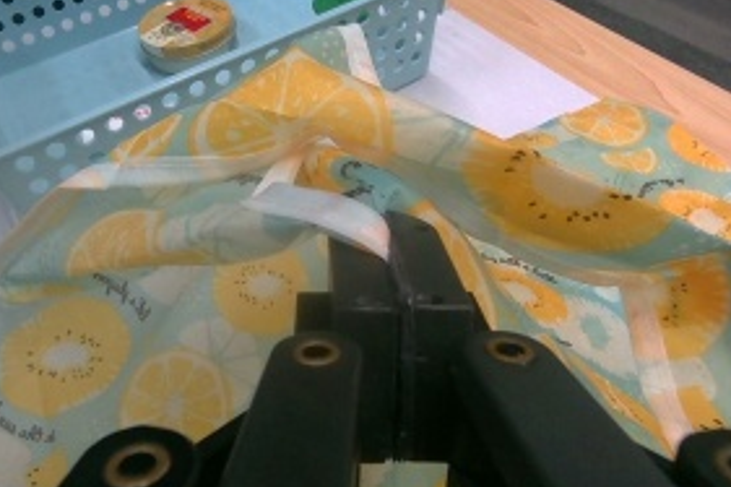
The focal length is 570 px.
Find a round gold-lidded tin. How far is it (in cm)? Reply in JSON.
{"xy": [188, 27], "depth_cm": 39.8}
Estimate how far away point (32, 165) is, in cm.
26.2
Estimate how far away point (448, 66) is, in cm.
40.0
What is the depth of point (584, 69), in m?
0.417
